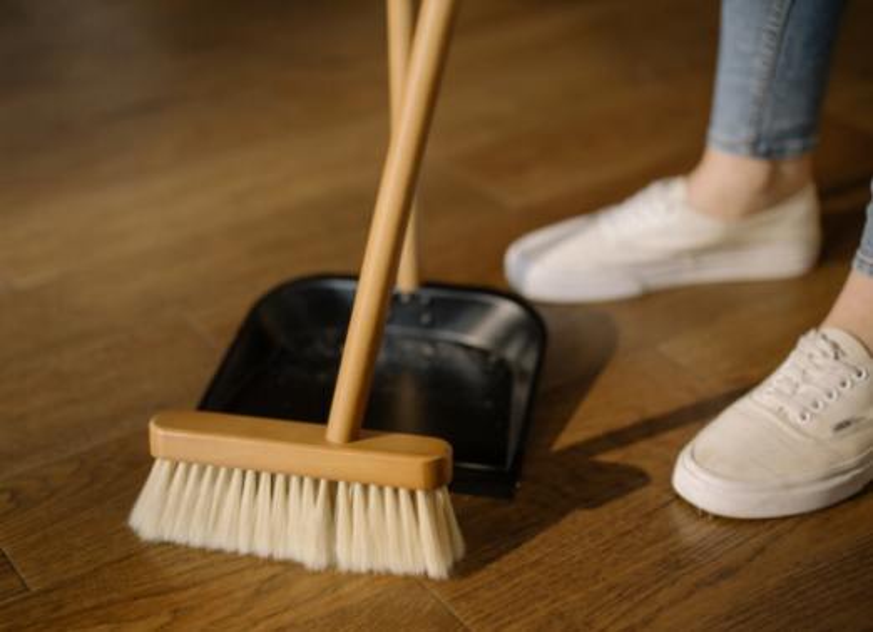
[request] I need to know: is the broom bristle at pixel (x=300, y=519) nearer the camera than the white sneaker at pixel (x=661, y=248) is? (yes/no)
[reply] yes
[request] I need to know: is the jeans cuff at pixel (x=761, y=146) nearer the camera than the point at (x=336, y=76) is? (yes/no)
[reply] yes
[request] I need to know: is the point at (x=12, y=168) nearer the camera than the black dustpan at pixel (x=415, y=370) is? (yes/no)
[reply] no
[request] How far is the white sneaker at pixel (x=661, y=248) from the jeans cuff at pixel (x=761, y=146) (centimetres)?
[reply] about 13 cm
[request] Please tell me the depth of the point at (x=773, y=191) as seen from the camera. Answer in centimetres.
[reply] about 167 cm
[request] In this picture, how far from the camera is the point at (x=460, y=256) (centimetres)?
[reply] about 177 cm
